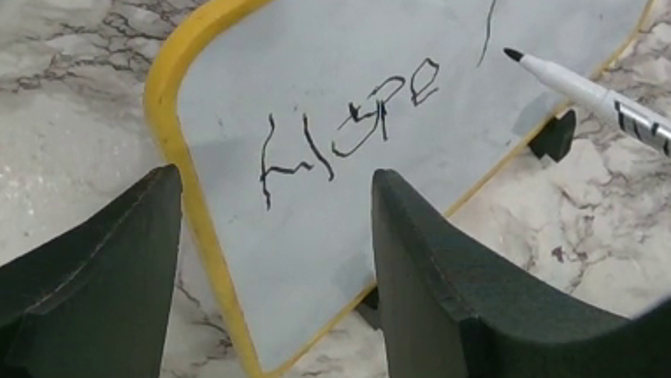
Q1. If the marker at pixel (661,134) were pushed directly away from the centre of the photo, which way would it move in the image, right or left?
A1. Right

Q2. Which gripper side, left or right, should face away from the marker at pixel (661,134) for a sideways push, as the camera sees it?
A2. Left

